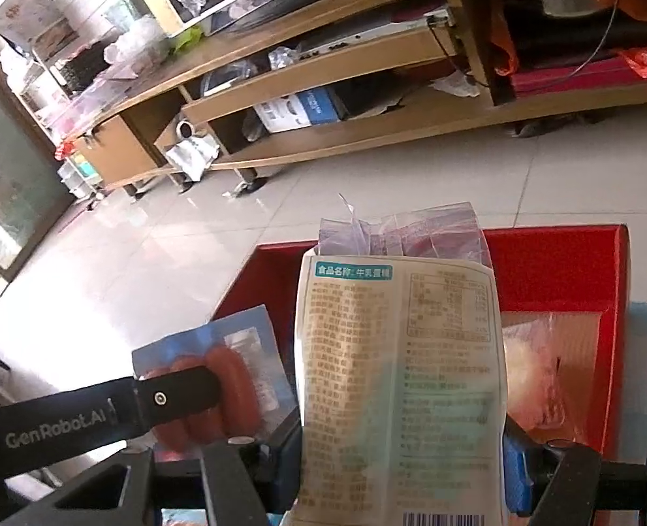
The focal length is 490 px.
- Which is at a greater distance from the camera, the surface at (544, 416) or the surface at (628, 94)?
[A] the surface at (628, 94)
[B] the surface at (544, 416)
- A
- The surface at (91, 509) vs the surface at (192, 105): is the first one farther from the camera?
[A] Yes
[B] No
- B
- Depth ordering question: the surface at (384, 489) in front of the surface at (252, 72) relative to the camera?
[A] No
[B] Yes
- B
